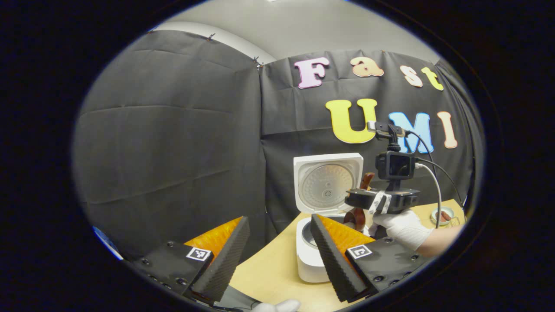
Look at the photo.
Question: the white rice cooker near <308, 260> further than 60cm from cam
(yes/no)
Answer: no

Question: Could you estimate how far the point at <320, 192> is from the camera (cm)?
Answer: The depth is 53.4cm.

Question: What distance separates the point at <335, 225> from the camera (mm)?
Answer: It's roughly 113mm from the lens.

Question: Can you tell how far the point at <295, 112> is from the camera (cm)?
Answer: I'd estimate 101.7cm.

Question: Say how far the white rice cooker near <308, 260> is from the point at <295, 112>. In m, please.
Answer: The distance is about 1.038m.

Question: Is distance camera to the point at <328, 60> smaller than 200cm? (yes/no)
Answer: yes

